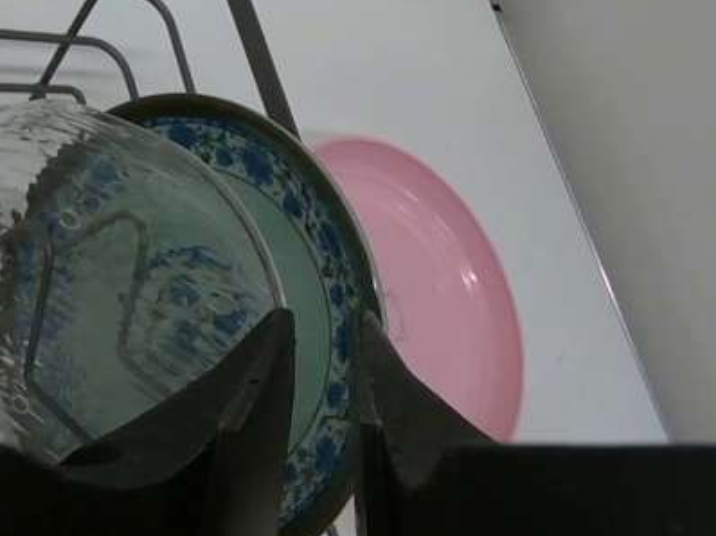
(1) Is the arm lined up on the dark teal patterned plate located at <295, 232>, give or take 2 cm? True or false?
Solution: False
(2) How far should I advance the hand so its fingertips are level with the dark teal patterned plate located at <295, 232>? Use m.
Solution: Looking down the gripper's axis, the fingertips are behind the dark teal patterned plate located at <295, 232> by 0.055 m.
